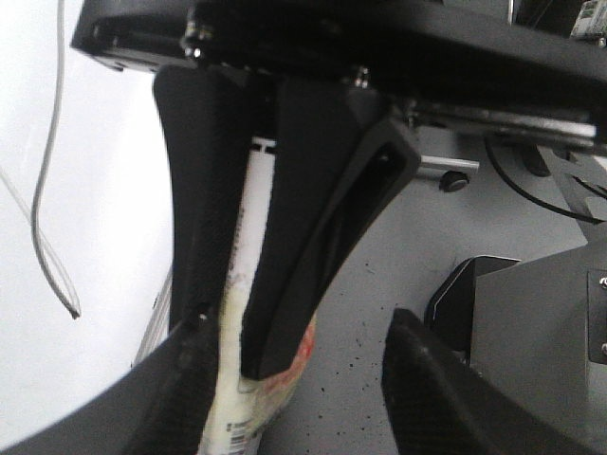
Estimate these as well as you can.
lateral delta fingertips to the board at (90,142)
Roughly is fine. Don't use digits.
=> thirteen centimetres to the left
How far forward is the board at (90,142), measured from the fingertips along where the gripper points? Roughly is fine. Don't use digits.
=> twenty centimetres
Please estimate the fingertips' distance from the white marker at (238,417). Roughly is fine. Don't use digits.
=> two centimetres
